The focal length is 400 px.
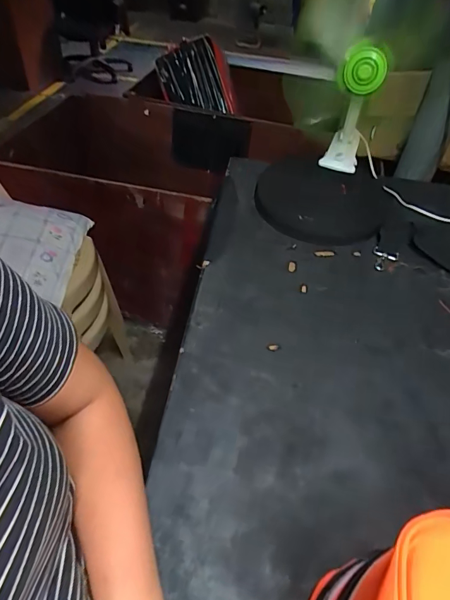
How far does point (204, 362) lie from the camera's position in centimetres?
57.1

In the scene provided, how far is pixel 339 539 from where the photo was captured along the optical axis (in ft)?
1.403

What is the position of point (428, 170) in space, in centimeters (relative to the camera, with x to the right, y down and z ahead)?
(66.8, -42.5, 129.9)

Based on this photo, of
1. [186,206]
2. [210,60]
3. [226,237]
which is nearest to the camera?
[226,237]

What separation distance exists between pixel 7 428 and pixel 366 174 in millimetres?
921

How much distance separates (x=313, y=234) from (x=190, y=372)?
0.404 meters

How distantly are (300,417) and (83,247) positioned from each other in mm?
771

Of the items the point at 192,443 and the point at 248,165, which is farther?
the point at 248,165

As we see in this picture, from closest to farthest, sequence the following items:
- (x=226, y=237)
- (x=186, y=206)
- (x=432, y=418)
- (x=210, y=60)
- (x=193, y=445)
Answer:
(x=193, y=445)
(x=432, y=418)
(x=226, y=237)
(x=186, y=206)
(x=210, y=60)

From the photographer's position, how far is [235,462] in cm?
47.8

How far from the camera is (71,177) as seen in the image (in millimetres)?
1164

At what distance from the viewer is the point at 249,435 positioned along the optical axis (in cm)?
50.2

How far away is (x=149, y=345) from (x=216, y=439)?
115.0 centimetres

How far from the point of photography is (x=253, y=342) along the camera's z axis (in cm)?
60.2

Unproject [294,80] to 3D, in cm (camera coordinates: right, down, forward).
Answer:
(32.8, -104.0, 187.3)

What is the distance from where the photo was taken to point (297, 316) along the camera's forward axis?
2.113 feet

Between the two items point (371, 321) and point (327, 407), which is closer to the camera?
point (327, 407)

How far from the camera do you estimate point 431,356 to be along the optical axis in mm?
623

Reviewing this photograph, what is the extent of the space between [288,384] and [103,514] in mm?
307

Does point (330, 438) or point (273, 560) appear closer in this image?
point (273, 560)

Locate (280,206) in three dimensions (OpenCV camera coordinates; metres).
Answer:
(0.121, -0.204, 0.858)

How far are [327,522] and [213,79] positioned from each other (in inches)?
71.49

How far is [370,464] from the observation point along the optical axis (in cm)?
48.6
